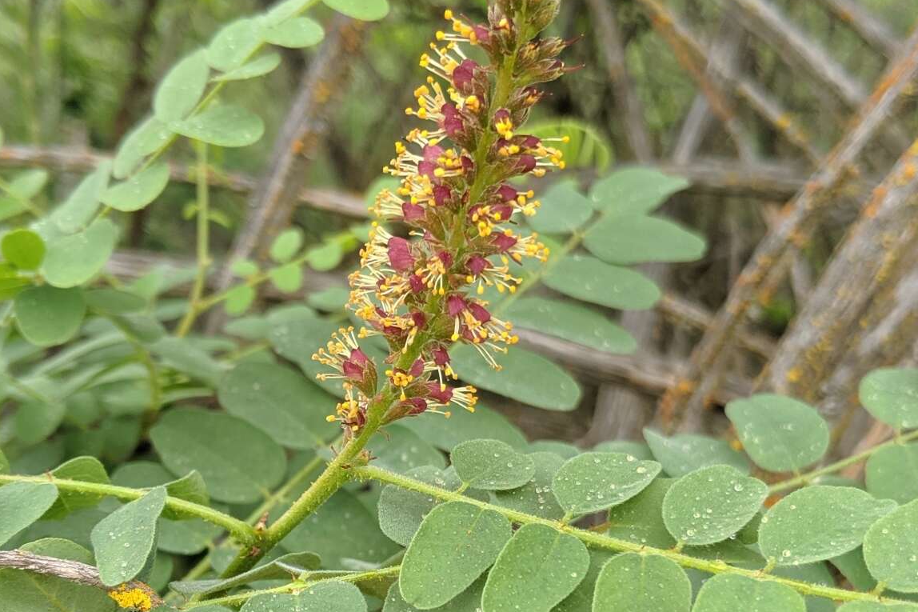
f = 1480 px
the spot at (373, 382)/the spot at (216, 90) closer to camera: spot at (373, 382)
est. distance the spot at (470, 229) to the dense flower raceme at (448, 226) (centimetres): 0.4
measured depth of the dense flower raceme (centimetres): 21.2
